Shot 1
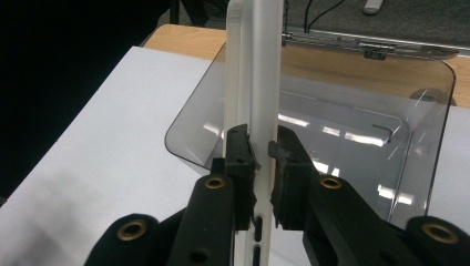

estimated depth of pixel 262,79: 8.5 centimeters
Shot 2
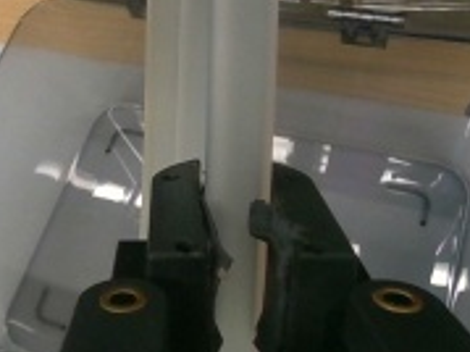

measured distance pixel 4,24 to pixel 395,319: 44.4 centimeters
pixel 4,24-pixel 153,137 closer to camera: Pixel 153,137
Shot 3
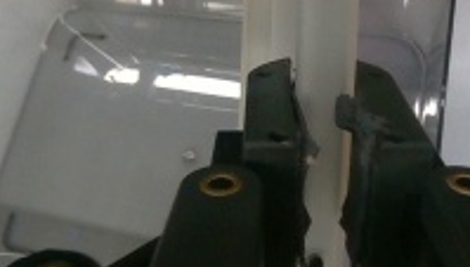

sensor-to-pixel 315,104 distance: 9.4 centimeters
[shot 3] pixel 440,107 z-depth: 15.6 centimeters
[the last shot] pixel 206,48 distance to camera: 28.6 centimeters
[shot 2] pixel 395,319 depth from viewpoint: 7.2 centimeters
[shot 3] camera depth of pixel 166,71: 28.9 centimeters
